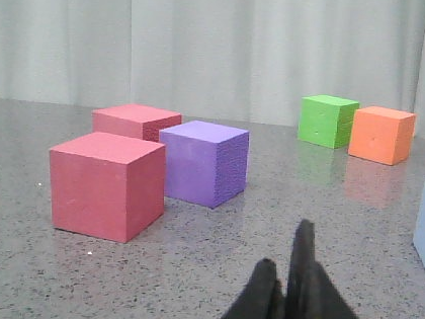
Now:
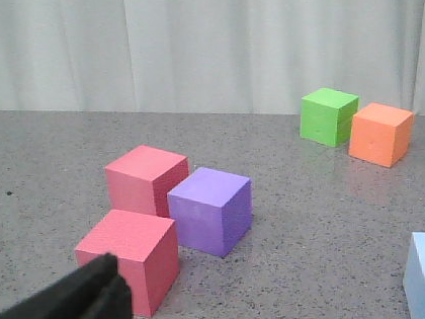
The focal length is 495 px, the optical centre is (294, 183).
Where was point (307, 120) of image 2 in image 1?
[305, 120]
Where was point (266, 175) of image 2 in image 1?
[262, 159]
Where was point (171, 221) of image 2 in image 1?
[161, 145]
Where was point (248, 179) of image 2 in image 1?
[246, 132]
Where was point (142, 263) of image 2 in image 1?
[125, 167]
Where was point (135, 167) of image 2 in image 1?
[125, 114]
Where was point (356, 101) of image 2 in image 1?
[357, 105]
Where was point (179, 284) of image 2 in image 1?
[161, 222]
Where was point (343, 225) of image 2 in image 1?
[344, 197]
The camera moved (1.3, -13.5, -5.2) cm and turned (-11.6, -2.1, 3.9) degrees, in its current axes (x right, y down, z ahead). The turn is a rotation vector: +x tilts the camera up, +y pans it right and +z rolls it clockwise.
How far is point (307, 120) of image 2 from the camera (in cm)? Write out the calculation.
Same point in image 1: (305, 120)
Lens distortion: small
Without the rotation = (305, 120) rotated by (11.6, 2.1, -3.9) degrees = (316, 13)
Disparity in y = 13 - 120 = -107 px
Pixels from centre = 13 - 183 = -170 px
Depth = (focal length * move down - pixels from centre * move ahead) / disparity = (495 * (-13.5) - (-170) * (-5.2)) / (-107) = (-6682.5 - 884) / (-107) = -7566.5 / (-107) = 70.7 cm
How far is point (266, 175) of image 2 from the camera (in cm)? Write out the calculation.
Same point in image 1: (262, 159)
Lens distortion: small
Without the rotation = (262, 159) rotated by (11.6, 2.1, -3.9) degrees = (274, 58)
Disparity in y = 58 - 175 = -117 px
Pixels from centre = 58 - 183 = -125 px
Depth = (focal length * move down - pixels from centre * move ahead) / disparity = (495 * (-13.5) - (-125) * (-5.2)) / (-117) = (-6682.5 - 650) / (-117) = -7332.5 / (-117) = 62.7 cm
